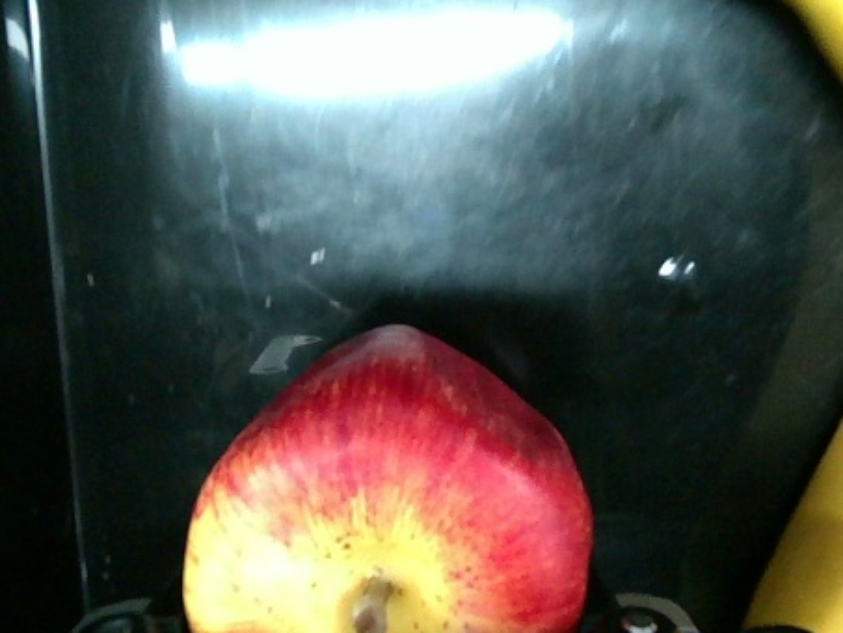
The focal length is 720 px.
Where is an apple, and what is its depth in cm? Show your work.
Pixel: (391, 531)
Endpoints: (190, 522), (590, 522)
Span in the image = 590 - 190 = 400 px
Real span ≈ 6.2 cm
Depth = focal length · real span / span in the image = 720 · 6.2 / 400 = 11.2 cm
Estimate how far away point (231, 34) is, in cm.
16.4
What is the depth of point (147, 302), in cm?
17.2
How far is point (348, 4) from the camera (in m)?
0.16
